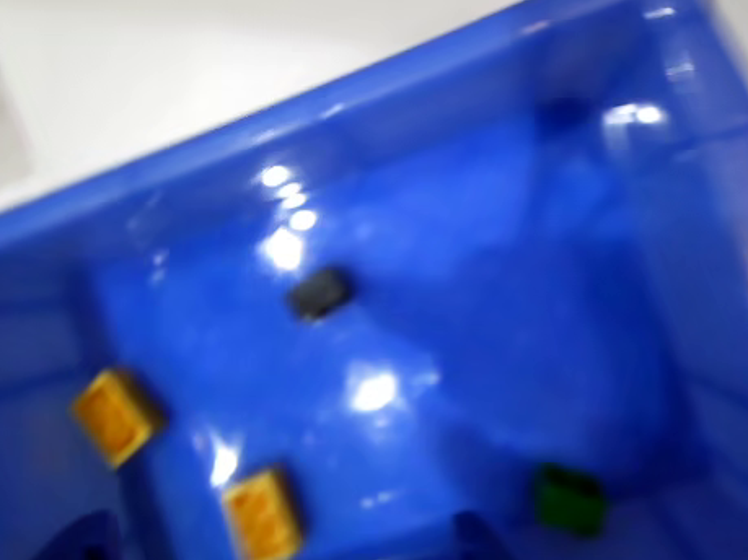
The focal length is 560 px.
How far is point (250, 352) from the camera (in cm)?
19.1
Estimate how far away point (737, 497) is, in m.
0.150
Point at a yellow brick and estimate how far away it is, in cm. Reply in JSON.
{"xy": [121, 419], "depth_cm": 18.4}
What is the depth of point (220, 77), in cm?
19.3
